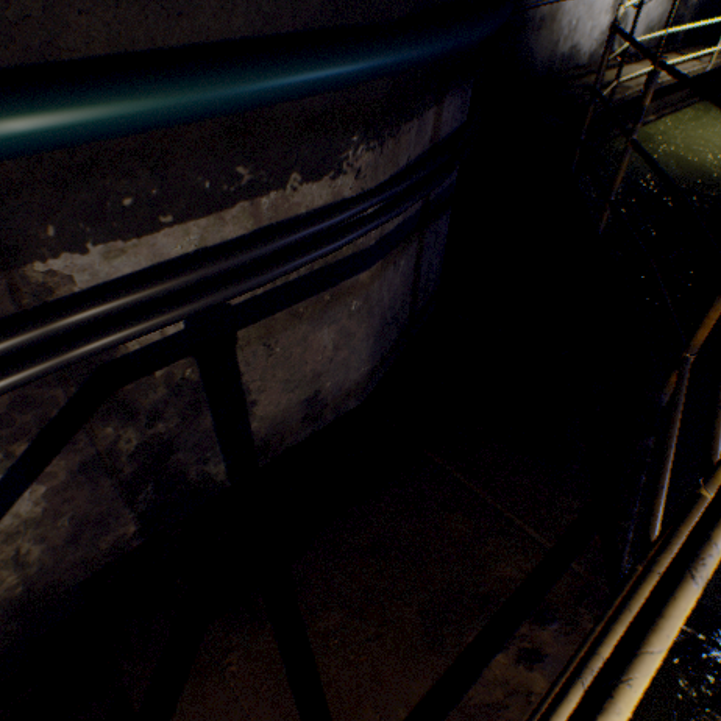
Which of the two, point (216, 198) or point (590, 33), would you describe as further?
point (590, 33)

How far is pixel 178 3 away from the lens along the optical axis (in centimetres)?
109

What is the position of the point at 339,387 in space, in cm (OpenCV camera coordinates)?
(-10, 13, 242)

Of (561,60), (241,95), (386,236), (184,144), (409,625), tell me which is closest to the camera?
(241,95)

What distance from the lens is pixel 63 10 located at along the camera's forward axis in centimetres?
97

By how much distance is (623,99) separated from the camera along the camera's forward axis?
7.19 metres

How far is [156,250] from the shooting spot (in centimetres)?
140

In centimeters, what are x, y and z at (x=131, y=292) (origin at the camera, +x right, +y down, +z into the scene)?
(-61, -18, 133)

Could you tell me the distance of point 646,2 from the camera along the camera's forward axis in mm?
8720

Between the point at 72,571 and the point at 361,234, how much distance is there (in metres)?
1.64

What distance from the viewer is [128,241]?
133cm

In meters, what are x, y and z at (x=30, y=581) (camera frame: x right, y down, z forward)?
(-1.15, 0.76, 1.77)

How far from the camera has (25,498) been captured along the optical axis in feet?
5.14

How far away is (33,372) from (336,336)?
3.85 ft

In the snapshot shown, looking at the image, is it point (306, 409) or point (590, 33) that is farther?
point (590, 33)

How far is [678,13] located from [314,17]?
479 inches

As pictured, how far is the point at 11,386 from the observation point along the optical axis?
1.23 metres

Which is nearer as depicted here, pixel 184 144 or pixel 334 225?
pixel 184 144

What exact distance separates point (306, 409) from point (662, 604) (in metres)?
1.77

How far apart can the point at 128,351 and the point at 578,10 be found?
9.22m

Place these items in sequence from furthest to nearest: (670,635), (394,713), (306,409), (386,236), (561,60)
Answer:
1. (561,60)
2. (306,409)
3. (386,236)
4. (394,713)
5. (670,635)

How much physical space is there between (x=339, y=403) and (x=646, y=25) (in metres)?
11.0

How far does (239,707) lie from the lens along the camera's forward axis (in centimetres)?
165
